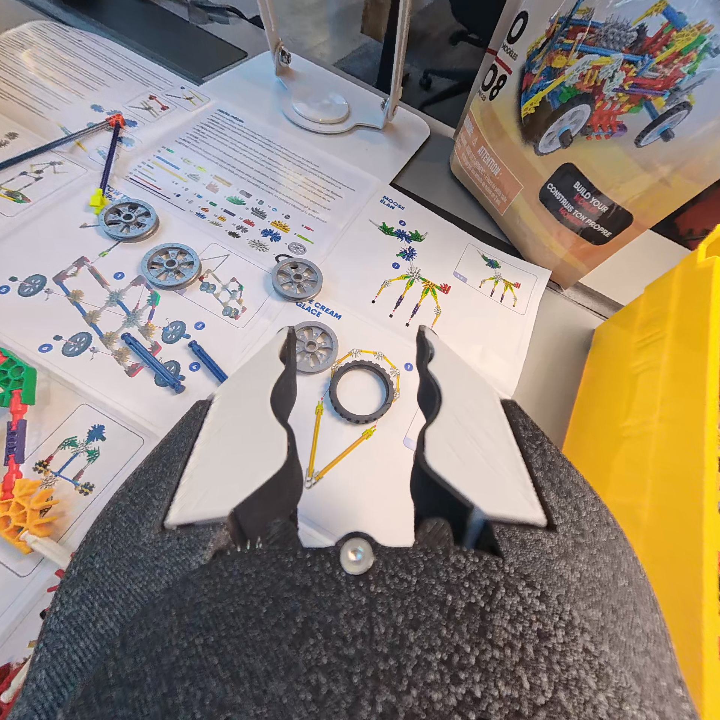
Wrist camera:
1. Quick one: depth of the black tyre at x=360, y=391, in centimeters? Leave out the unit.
21.1
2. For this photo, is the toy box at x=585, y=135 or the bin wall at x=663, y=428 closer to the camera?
bin wall
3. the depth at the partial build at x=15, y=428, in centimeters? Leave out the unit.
15.7
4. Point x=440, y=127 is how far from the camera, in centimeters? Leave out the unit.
37.3
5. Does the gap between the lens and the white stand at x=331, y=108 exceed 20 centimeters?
yep
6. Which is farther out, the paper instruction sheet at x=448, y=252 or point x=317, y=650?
paper instruction sheet at x=448, y=252
